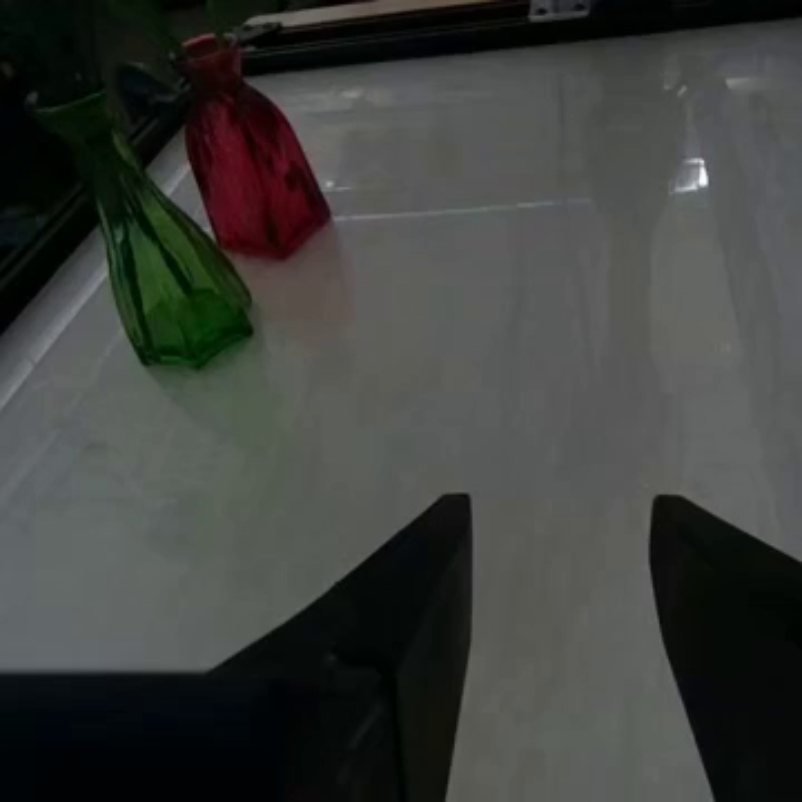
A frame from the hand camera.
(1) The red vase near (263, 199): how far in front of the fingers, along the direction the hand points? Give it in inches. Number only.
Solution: 12.3
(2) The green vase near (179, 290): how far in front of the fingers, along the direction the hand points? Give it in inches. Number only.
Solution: 9.6
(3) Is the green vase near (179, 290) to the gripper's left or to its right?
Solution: left
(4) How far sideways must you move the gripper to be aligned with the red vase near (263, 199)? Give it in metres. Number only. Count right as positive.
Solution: -0.143
